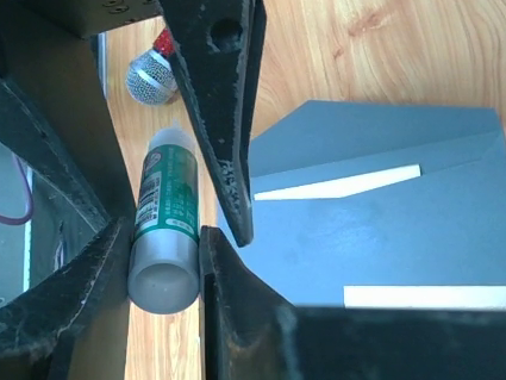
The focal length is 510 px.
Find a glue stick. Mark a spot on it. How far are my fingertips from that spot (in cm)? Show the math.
Where the fingertips would meet: at (166, 233), depth ≈ 14.9 cm
Glue stick: at (164, 248), depth ≈ 12.9 cm
Ahead = object depth - fingertip depth = 12.9 - 14.9 = -2.0 cm
Right of the fingertips ≈ 0.0 cm
Down from the fingertips ≈ 0.2 cm
Straight-line distance = √(ahead² + right² + down²) = √((-2.0)² + 0.0² + 0.2²) = 2.0 cm
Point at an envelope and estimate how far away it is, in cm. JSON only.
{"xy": [389, 218], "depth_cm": 35.8}
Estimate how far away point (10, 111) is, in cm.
12.1
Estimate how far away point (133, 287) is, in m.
0.130
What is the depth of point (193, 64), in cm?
11.3
